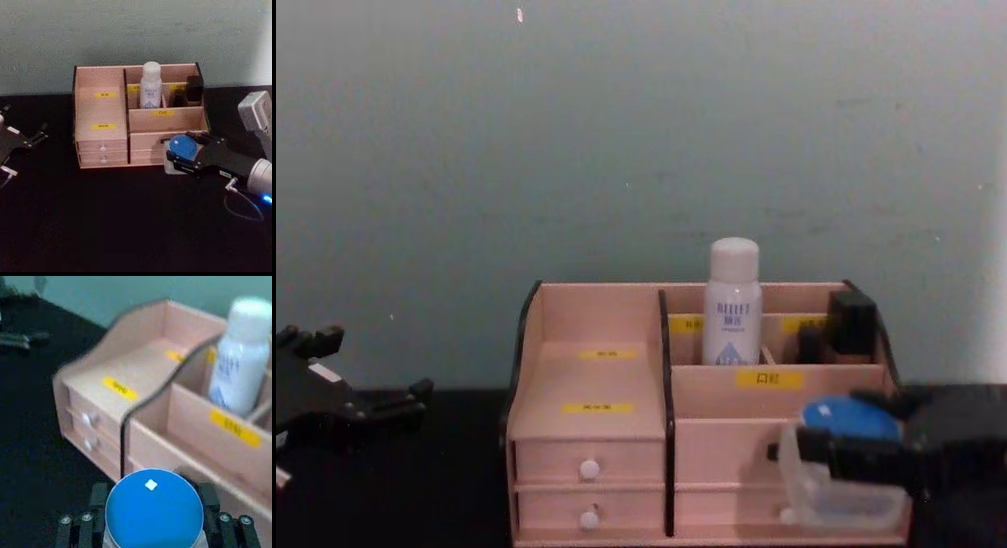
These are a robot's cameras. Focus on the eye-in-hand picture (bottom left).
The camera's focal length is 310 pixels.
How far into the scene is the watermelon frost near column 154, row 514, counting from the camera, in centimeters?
14.9 cm.
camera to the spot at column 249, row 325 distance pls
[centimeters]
23.3 cm.
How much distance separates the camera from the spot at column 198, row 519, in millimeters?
147 mm.
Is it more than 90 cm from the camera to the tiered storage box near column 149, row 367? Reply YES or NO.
NO.
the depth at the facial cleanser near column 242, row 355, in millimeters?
246 mm.
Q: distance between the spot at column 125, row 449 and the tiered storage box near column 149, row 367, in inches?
4.7 in.
